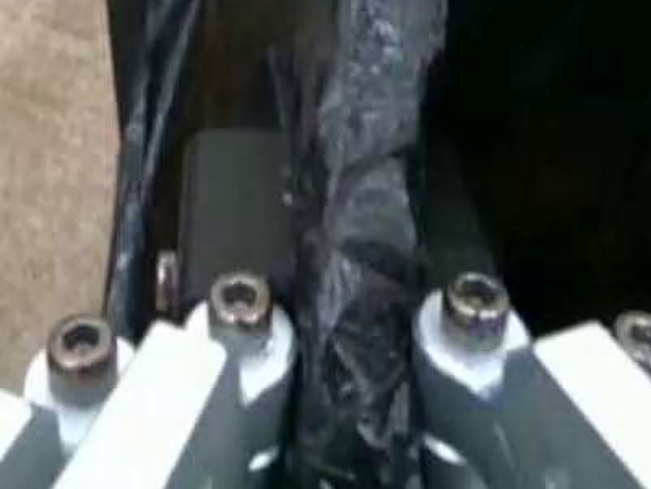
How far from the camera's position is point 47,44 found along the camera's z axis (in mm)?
545

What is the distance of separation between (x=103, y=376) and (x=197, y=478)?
0.051ft

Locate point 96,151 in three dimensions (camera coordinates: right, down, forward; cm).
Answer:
(-15.3, -4.6, 52.0)

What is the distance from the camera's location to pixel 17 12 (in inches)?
21.49

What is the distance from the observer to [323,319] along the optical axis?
0.09 meters

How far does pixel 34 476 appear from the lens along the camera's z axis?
0.266 feet

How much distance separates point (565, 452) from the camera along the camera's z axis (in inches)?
3.25

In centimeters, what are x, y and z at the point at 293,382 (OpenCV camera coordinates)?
(-0.4, 1.2, 9.7)

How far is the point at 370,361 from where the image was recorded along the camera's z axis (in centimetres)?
9.2

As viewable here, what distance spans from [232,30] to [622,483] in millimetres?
83

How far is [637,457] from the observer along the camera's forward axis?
75mm

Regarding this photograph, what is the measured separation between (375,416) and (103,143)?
0.46 meters

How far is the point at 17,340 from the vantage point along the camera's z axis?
442 millimetres

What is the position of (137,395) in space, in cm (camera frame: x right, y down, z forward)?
(-1.9, 1.1, 8.1)

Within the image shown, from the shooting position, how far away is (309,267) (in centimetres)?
9.8
